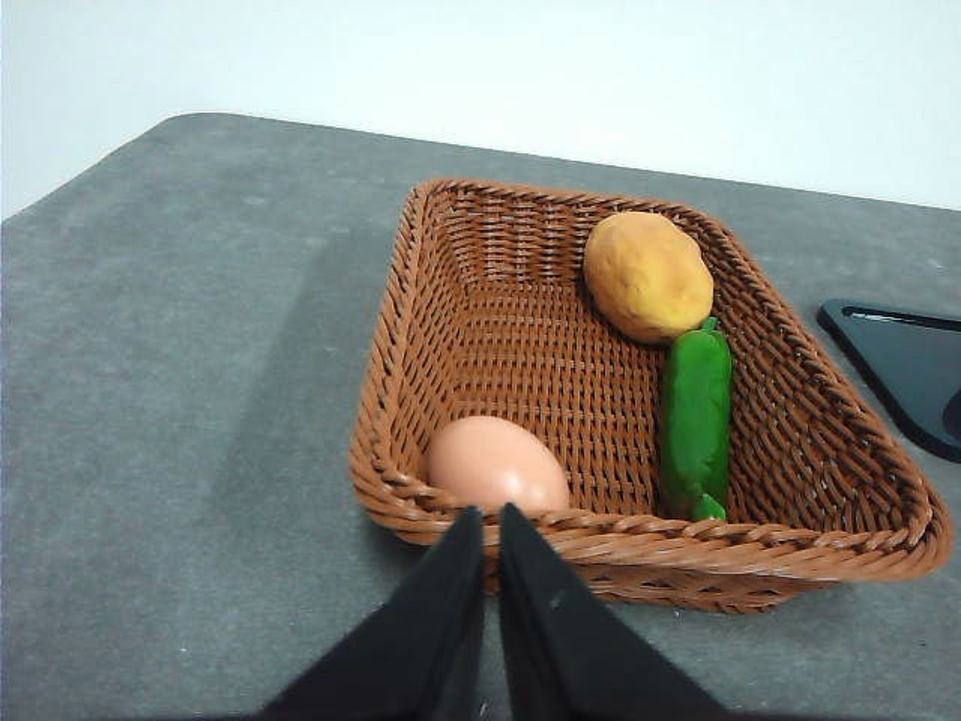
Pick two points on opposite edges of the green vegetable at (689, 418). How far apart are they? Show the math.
Actual size: about 2.8 cm
Edges: (663, 417), (729, 420)
Size in the image = sqrt((729 - 663)^2 + (420 - 417)^2) = 66 px
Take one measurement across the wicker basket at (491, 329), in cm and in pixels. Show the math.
Actual size: about 19.6 cm
Edges: (372, 348), (903, 451)
Size in the image = sqrt((903 - 372)^2 + (451 - 348)^2) = 541 px
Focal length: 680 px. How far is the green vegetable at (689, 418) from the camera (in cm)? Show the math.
Depth = focal length * actual size / size in the image = 680 * 2.8 / 66 = 28.8 cm
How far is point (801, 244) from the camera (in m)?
0.59
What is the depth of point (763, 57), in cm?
64.0
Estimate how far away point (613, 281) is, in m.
0.37
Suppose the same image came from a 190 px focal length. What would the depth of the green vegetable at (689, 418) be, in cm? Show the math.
Depth = focal length * actual size / size in the image = 190 * 2.8 / 66 = 8.1 cm
